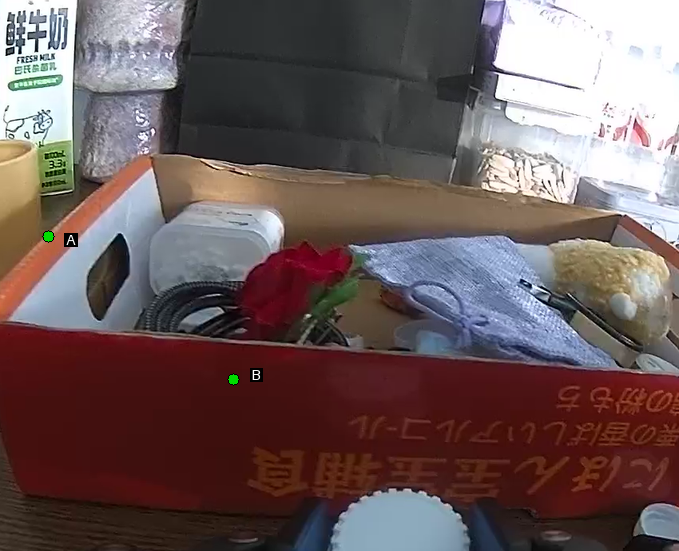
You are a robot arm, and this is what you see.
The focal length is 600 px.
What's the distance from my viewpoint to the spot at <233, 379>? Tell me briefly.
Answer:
16.3 centimeters from the camera.
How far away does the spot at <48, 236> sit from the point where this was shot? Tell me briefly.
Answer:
The spot at <48, 236> sits about 21.5 centimeters away.
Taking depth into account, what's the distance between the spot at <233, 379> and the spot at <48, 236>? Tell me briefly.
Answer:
Best guess: 11.0 centimeters.
